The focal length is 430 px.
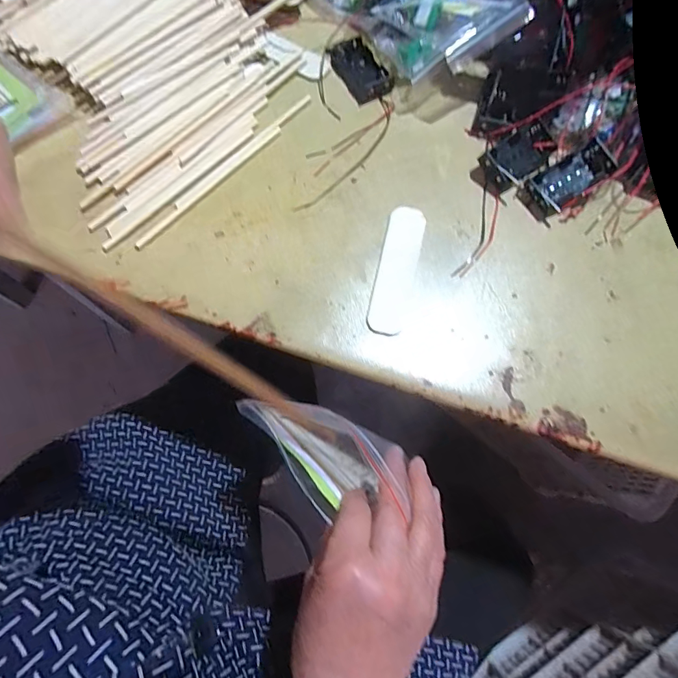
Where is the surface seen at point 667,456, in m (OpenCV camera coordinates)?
(0.214, 0.077, 0.278)

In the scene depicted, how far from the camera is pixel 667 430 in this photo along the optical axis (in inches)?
11.14

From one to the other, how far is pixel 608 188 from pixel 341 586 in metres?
0.350

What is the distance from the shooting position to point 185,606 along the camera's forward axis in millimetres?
333

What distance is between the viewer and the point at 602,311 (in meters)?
0.312

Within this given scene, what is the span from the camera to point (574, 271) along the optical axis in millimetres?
321

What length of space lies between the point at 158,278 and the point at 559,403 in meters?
0.292

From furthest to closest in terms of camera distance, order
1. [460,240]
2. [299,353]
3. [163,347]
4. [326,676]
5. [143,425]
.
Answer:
[163,347] → [143,425] → [460,240] → [299,353] → [326,676]

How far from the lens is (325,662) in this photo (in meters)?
0.225

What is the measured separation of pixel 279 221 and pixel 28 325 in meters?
1.025

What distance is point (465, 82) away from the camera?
38.1 centimetres

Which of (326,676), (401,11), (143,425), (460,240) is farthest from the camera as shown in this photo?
(143,425)

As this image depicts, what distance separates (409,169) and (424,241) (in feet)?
0.219

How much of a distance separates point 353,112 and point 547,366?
25.9 centimetres

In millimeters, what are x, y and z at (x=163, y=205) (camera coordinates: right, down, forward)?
(-134, -102, 326)

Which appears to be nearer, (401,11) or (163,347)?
(401,11)

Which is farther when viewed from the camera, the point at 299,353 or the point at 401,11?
the point at 401,11

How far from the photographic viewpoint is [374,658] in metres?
0.225

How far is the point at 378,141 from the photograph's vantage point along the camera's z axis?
1.162ft

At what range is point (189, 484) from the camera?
1.440 feet

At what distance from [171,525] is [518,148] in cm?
45.7

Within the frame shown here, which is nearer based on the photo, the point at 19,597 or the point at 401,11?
the point at 19,597

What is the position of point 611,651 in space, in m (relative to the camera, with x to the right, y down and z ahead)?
(0.303, 0.347, 0.474)
